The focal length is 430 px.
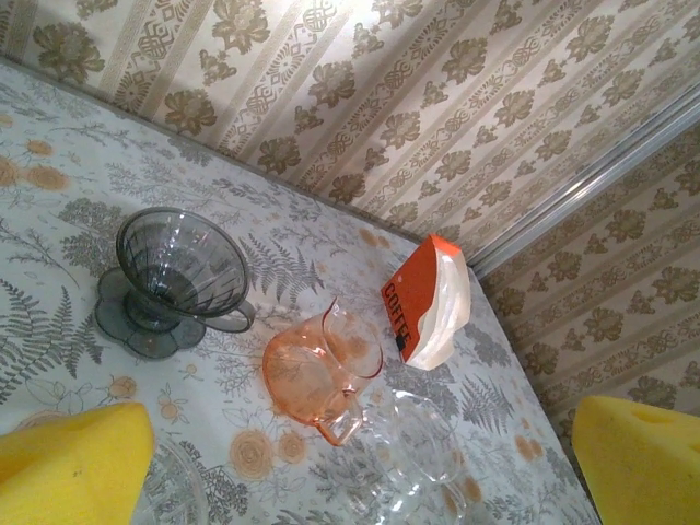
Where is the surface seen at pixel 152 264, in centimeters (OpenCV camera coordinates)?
(-16.9, 0.1, 35.6)

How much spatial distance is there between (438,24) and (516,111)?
0.222m

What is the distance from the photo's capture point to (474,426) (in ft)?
1.951

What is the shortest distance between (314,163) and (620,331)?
0.620 metres

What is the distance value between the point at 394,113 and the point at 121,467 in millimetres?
635

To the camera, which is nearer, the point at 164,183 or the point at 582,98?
the point at 164,183

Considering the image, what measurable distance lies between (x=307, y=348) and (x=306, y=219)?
0.260m

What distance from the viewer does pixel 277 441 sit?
380 millimetres

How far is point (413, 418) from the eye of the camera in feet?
1.714

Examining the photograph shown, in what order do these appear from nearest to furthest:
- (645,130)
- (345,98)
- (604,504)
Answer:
(604,504)
(345,98)
(645,130)

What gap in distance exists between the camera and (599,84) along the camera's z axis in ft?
2.297

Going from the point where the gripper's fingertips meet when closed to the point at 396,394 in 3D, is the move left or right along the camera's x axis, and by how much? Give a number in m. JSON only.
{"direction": "right", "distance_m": 0.051}

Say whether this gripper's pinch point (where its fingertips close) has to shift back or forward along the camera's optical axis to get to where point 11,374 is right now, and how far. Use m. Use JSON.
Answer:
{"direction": "forward", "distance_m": 0.186}

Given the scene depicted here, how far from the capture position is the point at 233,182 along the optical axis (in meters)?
0.571

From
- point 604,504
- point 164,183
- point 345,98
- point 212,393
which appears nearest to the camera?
point 604,504

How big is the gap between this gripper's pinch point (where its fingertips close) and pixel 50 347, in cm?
30.7

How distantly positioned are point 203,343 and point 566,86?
672 mm

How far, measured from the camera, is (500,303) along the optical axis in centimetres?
96.2

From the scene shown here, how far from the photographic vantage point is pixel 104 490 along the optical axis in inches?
3.08

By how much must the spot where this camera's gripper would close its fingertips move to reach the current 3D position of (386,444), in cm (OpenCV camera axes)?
(3.4, 16.4, 37.1)

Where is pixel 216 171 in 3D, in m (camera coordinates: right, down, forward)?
(-0.182, -0.121, 0.561)

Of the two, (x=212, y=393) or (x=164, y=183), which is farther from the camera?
(x=164, y=183)

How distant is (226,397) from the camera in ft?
1.227

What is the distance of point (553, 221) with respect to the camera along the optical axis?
90.7 cm

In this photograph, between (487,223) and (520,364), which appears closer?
(520,364)

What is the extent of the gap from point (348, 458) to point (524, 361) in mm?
590

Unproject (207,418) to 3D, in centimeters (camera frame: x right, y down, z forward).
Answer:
(-12.1, 12.8, 35.0)
